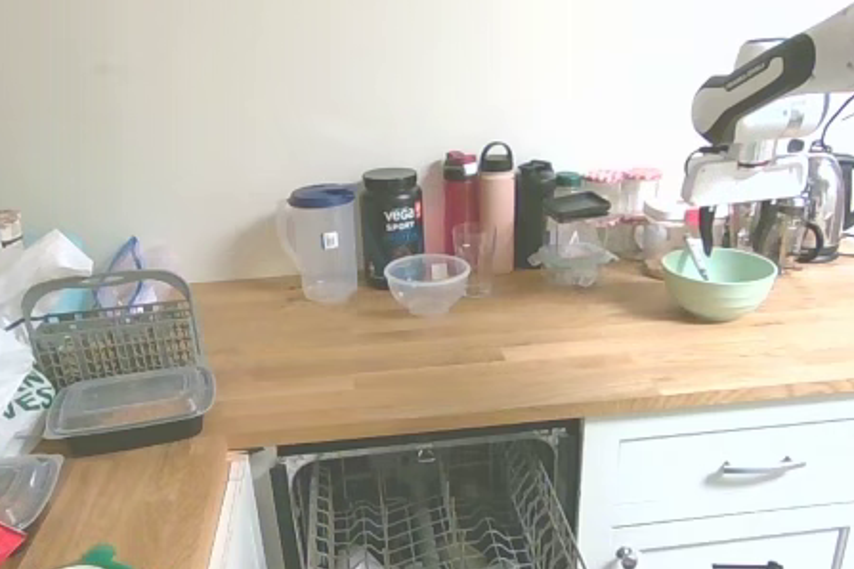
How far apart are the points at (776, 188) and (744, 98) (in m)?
0.299
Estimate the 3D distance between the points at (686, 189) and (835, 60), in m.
0.372
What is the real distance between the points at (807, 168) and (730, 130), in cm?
25.0
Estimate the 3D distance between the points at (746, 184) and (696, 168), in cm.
9.3
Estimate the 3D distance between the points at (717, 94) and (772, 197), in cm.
29.2
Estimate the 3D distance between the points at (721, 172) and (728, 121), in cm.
18.9
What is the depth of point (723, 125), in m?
1.043
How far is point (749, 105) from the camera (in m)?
0.981
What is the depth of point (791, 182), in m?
1.223
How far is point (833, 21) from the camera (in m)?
0.863
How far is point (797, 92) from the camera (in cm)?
92.0
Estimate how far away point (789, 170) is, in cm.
121.6
